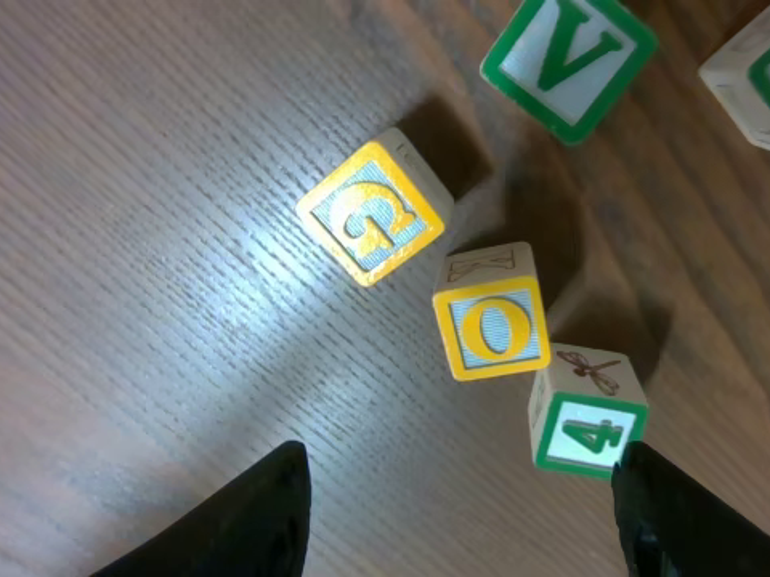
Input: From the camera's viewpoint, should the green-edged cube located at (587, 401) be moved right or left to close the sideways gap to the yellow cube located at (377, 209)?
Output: left
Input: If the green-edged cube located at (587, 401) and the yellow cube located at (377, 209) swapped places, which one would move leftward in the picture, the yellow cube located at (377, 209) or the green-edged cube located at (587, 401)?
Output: the green-edged cube
